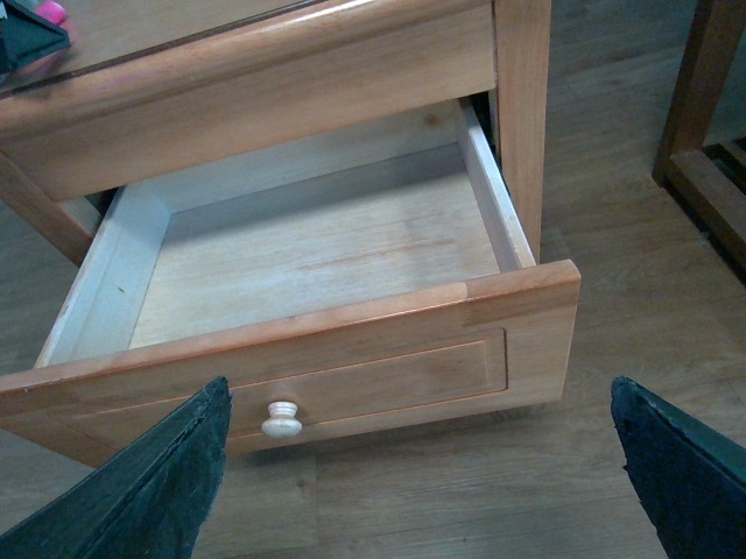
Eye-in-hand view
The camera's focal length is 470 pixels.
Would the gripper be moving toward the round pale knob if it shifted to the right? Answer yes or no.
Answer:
no
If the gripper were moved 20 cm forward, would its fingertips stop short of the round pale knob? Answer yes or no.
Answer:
no
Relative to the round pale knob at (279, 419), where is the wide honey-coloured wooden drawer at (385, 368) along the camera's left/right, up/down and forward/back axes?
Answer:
right: 6.4 cm, then up: 3.4 cm, then back: 1.2 cm
